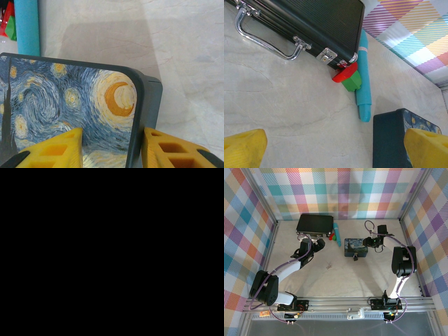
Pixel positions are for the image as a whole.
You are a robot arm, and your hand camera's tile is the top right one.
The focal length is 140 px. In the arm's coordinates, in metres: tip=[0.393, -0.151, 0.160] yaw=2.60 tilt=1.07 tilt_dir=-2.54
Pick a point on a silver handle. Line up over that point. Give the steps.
Silver handle: pixel (266, 43)
Going straight down, the gripper lands at: (275, 146)
Gap right in the image ≈ -0.047 m
Gap up in the image ≈ 0.152 m
Image right, in the arm's axes = (cos(yaw), sin(yaw)) = (cos(2.60), sin(2.60)) = (-0.857, 0.516)
Image up, in the arm's axes = (-sin(yaw), cos(yaw)) = (-0.516, -0.857)
Move = gap right × image right + gap up × image up = -0.047 × (-0.857, 0.516) + 0.152 × (-0.516, -0.857) = (-0.038, -0.155) m
Target = tip + move = (0.393, -0.151) + (-0.038, -0.155) = (0.355, -0.306) m
Length of the move = √((-0.038)² + (-0.155)²) = 0.160 m
Lined up before moving (within 0.02 m)? 0.160 ≥ 0.02, so no
